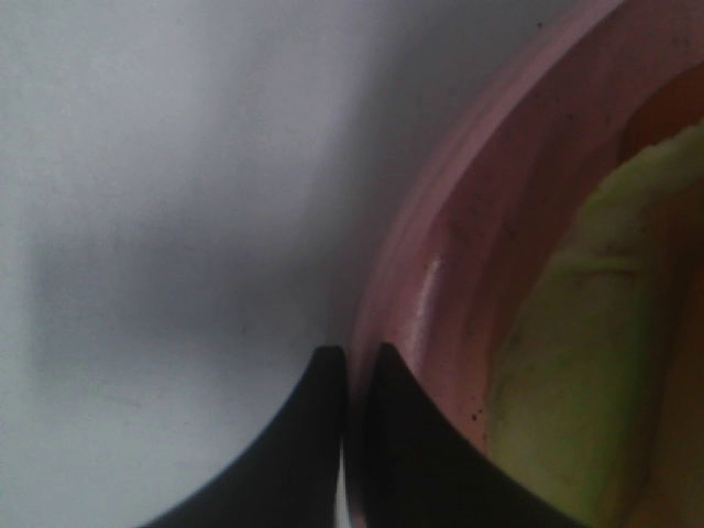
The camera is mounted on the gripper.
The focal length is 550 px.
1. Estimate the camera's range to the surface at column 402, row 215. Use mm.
126 mm from the camera.
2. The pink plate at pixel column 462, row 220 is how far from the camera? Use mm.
Its depth is about 119 mm.
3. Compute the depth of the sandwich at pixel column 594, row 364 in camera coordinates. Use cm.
Roughly 12.0 cm from the viewpoint.
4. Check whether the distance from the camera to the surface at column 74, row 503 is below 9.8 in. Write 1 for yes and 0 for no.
1
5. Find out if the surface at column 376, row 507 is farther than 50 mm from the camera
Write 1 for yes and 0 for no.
1
